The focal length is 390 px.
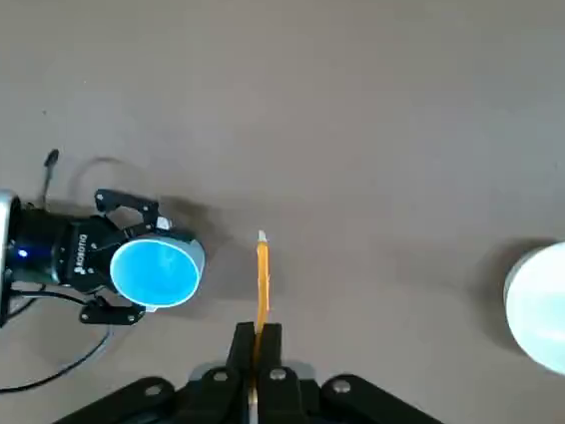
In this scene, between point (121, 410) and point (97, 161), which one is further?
point (97, 161)

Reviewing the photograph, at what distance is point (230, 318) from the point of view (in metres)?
0.457

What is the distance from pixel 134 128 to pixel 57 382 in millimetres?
357

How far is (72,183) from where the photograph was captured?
0.488 meters

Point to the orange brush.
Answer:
(263, 275)

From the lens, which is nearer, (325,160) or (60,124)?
(325,160)

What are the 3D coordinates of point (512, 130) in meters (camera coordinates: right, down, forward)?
(0.227, -0.081, 0.377)

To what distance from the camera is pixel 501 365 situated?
0.395m

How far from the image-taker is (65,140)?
48.5 cm

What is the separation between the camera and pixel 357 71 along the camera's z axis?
404 mm

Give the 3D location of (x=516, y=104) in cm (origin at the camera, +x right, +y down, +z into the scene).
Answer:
(23.0, -10.6, 37.4)

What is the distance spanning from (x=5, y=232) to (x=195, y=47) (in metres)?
0.273

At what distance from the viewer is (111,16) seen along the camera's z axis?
0.460m

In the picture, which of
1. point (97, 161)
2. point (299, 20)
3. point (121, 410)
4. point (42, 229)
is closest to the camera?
point (121, 410)

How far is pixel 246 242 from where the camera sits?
17.54 inches

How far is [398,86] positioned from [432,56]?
0.044 meters

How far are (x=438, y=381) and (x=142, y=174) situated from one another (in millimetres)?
409

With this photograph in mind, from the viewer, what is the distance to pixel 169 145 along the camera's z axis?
45.6 cm
